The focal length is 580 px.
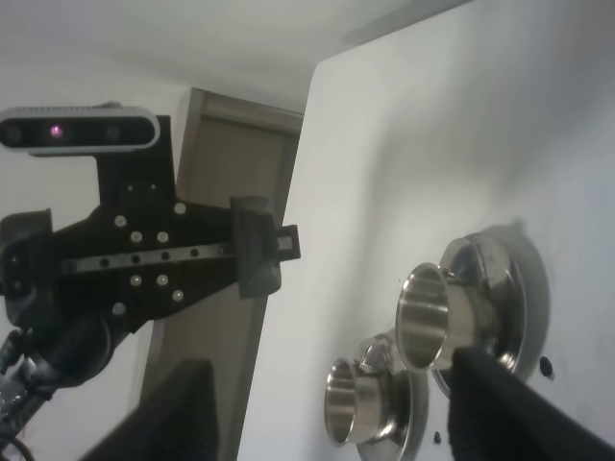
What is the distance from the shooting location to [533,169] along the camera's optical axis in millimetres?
311

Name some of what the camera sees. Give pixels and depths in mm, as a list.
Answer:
- back cup (427, 318): 320 mm

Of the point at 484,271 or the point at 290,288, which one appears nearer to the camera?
the point at 484,271

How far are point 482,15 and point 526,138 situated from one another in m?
0.119

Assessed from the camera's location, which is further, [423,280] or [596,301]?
[423,280]

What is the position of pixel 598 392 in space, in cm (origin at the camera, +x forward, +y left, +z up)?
(24.5, -12.2, -6.6)

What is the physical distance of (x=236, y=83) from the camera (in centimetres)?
82.3

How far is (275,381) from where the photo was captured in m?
0.688

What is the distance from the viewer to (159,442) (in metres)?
0.086

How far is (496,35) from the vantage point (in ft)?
1.226

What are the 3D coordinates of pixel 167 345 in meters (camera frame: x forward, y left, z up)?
(0.875, 0.208, -0.167)

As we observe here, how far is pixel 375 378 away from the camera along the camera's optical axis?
1.270ft

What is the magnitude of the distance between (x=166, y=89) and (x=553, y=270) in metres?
0.688

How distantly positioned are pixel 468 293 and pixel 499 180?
8.4 centimetres

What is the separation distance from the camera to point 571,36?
0.994 ft

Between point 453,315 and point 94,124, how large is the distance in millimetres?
187

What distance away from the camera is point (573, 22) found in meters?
0.303

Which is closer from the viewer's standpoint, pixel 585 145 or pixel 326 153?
pixel 585 145
